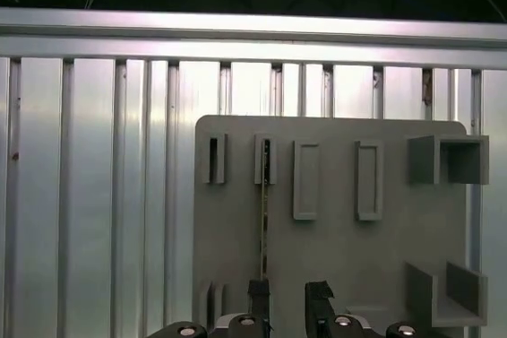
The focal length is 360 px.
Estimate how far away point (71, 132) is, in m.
0.270
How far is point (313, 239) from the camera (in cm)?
26.5
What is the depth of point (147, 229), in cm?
27.0
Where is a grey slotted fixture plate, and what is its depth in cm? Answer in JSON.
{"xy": [355, 226], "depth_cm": 26.6}
